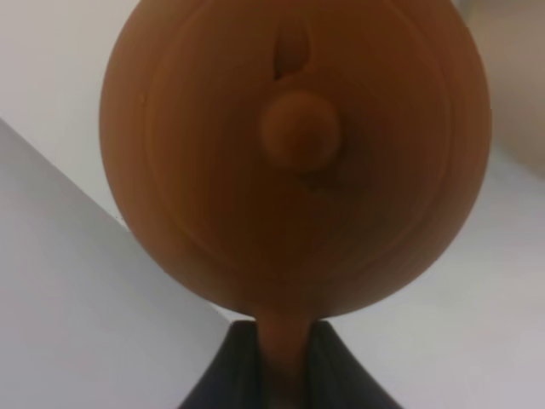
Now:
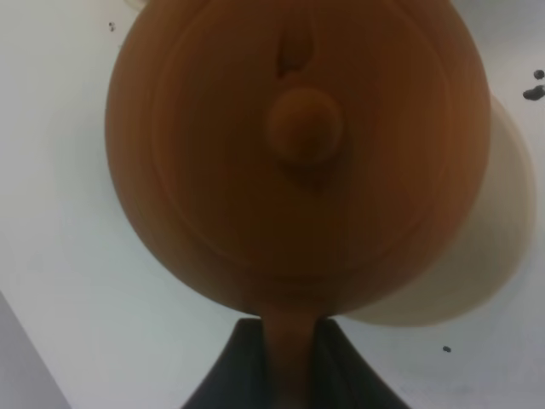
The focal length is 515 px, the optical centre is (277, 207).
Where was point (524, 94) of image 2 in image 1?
out of view
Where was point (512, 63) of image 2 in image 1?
out of view
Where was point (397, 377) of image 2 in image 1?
out of view
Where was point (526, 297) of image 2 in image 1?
out of view
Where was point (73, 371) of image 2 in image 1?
hidden
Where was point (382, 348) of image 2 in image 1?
out of view
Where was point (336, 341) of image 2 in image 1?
on the gripper
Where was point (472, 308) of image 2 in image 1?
out of view
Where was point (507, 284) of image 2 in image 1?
out of view
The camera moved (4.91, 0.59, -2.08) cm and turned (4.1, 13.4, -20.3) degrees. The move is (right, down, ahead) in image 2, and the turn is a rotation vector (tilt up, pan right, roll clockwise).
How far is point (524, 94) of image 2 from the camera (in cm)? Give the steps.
Same point in image 1: out of view, so can't triangulate
Depth ≈ 16.1 cm
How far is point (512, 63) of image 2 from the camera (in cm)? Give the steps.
Same point in image 1: out of view, so can't triangulate
Depth ≈ 15.9 cm
